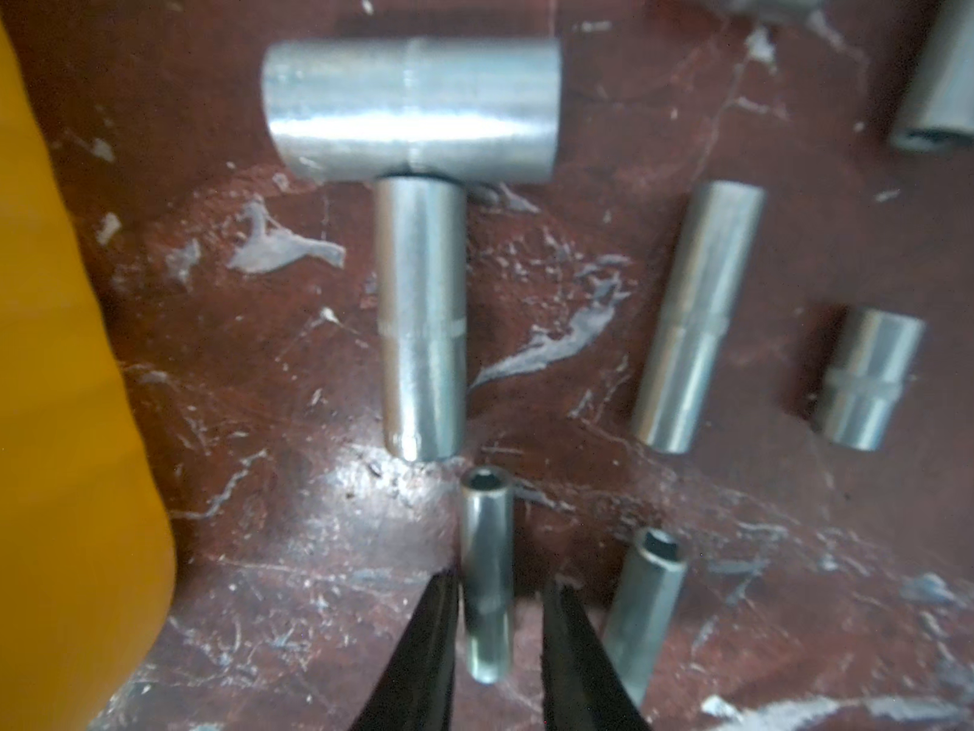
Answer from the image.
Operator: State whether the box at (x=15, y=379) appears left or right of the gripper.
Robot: Left
